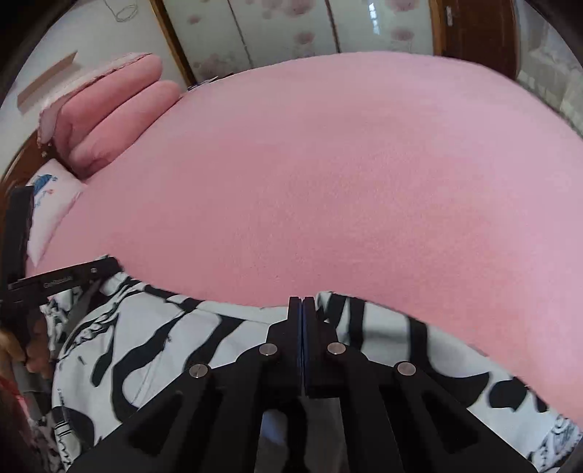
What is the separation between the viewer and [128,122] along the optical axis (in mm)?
658

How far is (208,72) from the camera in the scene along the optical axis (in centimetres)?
145.3

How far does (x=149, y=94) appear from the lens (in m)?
0.72

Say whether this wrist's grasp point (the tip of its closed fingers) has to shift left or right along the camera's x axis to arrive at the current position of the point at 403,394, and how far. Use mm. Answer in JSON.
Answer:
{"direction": "right", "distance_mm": 34}

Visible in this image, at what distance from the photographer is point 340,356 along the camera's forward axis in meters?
0.08

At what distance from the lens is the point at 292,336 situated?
0.09m

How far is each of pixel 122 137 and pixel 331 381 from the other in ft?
3.55

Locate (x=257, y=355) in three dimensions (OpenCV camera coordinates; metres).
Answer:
(-0.015, 0.040, 0.075)

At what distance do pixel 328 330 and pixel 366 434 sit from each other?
55mm

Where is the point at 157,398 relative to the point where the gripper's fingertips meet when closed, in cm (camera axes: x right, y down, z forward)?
(-4.7, 1.3, -7.9)

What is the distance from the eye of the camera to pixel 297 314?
0.10 meters

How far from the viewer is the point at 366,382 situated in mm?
61

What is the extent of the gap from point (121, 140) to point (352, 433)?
3.563 feet

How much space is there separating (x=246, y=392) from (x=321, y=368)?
1.14 inches

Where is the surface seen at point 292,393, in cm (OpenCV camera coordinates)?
(-0.2, 5.0, 6.5)

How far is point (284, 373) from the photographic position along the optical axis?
0.07 meters

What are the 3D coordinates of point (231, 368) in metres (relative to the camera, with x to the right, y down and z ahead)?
(-0.023, 0.043, 0.069)

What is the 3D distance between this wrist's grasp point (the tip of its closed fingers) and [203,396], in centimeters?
8.1

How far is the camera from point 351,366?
0.07 meters
